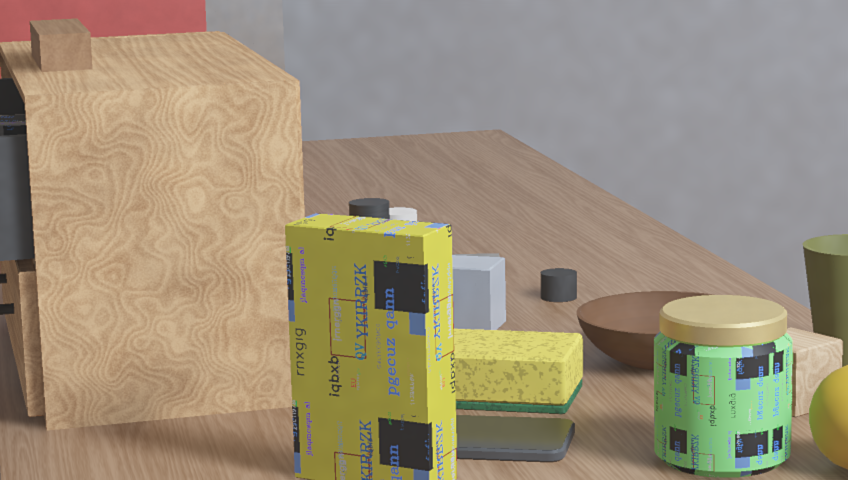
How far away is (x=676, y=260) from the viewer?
6.206 ft

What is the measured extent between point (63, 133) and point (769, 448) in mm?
512

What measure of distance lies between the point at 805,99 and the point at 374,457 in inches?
142.69

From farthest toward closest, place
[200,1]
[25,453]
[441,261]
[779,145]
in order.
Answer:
[779,145], [200,1], [25,453], [441,261]

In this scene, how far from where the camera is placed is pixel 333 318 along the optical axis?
50.01 inches

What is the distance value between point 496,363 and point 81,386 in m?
0.288

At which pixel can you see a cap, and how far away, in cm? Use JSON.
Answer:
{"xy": [558, 285], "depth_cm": 174.2}

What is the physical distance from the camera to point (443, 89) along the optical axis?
4.986m

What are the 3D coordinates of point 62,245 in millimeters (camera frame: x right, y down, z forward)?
(-246, 4, 1399)

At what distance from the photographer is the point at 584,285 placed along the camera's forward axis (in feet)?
5.918

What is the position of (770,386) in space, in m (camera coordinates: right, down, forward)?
(0.215, 0.091, 1.276)

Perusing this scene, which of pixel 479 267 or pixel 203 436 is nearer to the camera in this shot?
pixel 203 436

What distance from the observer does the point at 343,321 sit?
1267 mm

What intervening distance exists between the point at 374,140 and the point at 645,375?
1.135 metres

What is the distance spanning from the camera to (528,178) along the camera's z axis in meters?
2.319

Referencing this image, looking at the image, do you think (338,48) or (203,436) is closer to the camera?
(203,436)

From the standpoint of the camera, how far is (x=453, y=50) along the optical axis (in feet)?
16.269

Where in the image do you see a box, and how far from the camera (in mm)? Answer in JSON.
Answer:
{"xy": [371, 348], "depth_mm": 1262}

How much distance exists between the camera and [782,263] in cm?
484.8
